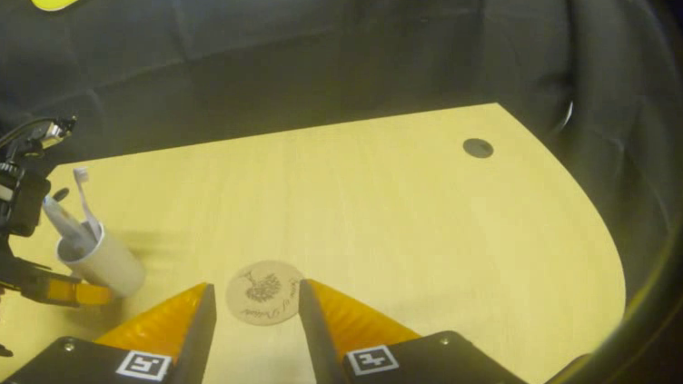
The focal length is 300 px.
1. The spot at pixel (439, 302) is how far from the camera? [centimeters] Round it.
28 cm
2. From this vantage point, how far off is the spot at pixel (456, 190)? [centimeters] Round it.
40 cm
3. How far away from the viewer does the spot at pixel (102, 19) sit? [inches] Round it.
14 in
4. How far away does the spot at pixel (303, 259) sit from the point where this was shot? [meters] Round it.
0.34 m
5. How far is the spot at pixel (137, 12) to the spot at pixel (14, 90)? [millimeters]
554 mm
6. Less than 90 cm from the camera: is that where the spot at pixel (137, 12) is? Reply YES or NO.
YES
